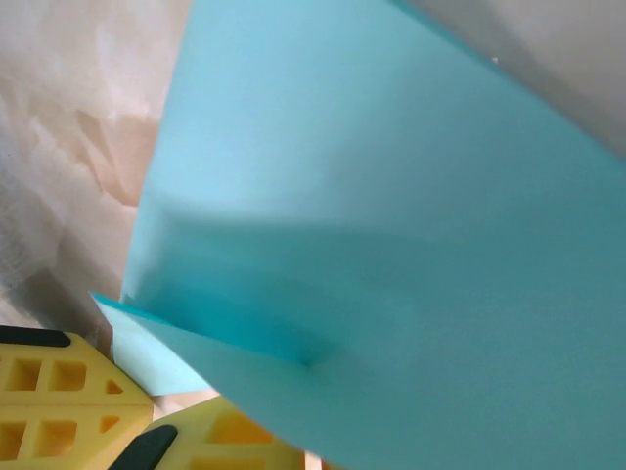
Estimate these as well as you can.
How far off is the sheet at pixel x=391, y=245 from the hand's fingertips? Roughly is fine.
~5 centimetres
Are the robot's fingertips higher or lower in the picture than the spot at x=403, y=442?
higher
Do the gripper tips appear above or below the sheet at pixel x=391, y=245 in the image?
below
